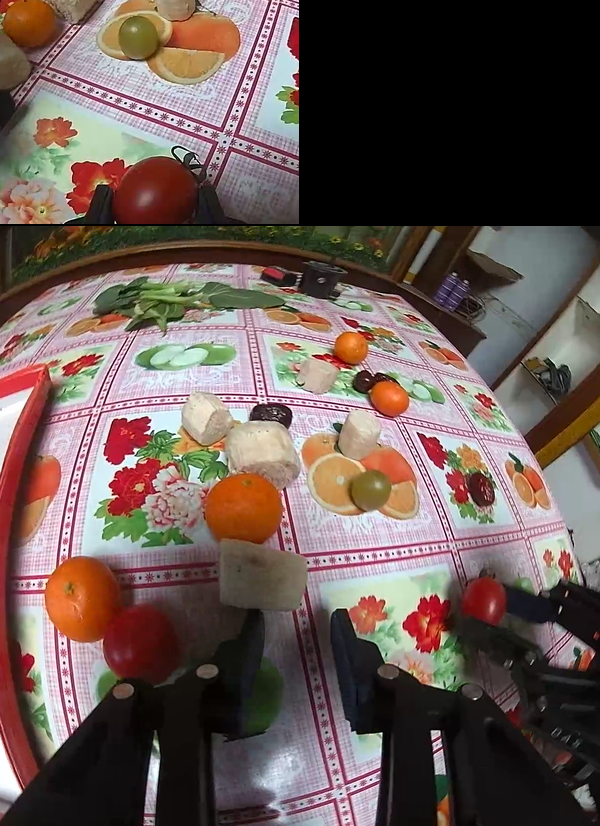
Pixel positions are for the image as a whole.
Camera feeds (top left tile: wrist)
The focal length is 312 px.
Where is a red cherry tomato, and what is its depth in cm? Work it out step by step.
Pixel: (156, 196)
Opposite edges: (113, 197), (196, 197)
Apparent size = 196 - 113 = 83 px
Actual size: about 3.0 cm
Depth = focal length * actual size / apparent size = 312 * 3.0 / 83 = 11.3 cm
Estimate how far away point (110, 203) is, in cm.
10.9
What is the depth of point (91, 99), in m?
0.172
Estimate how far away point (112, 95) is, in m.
0.172
